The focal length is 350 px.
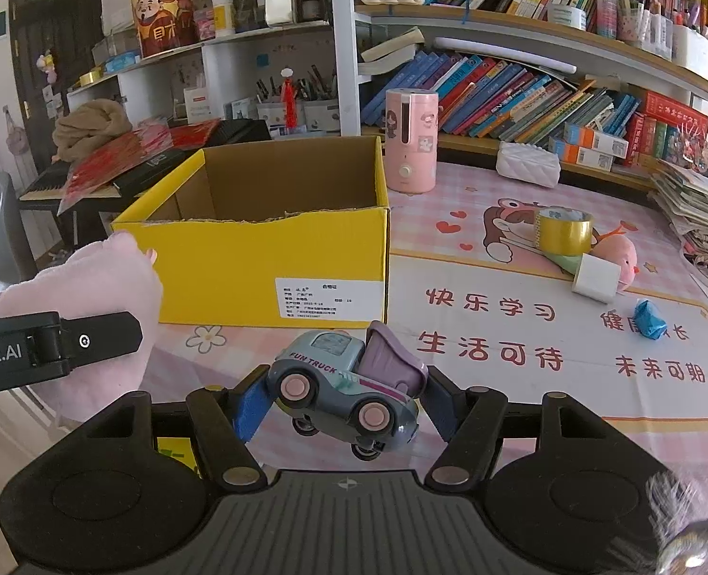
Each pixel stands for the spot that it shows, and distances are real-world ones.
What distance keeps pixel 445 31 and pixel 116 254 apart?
2.646 feet

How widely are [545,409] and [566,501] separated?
3.5cm

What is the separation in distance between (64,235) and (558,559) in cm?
290.0

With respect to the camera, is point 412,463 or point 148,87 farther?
point 148,87

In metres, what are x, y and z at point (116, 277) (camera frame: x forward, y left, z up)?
(0.142, 0.112, 0.005)

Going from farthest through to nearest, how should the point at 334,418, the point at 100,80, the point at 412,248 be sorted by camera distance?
the point at 100,80 → the point at 412,248 → the point at 334,418

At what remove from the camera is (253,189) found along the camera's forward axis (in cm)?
45.9

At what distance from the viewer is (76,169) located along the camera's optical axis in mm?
741

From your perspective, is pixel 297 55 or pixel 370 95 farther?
pixel 297 55

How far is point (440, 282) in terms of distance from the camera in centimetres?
37.0

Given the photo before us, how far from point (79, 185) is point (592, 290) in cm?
105.6

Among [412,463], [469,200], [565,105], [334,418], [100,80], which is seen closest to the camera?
[334,418]

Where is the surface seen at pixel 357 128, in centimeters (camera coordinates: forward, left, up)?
(71.4, -0.8, 34.3)

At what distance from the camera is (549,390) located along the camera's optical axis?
25.4cm

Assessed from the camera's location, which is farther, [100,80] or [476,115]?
[100,80]

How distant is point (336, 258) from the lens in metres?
0.273

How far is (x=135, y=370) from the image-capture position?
0.460ft

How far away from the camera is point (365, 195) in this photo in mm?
476

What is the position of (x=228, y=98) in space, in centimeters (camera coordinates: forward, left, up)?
(87.9, 35.8, 54.6)

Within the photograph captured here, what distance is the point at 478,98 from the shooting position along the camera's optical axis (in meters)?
0.661

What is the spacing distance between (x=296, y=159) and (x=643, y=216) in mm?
657

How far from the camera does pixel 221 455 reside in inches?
2.41

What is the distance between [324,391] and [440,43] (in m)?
0.729
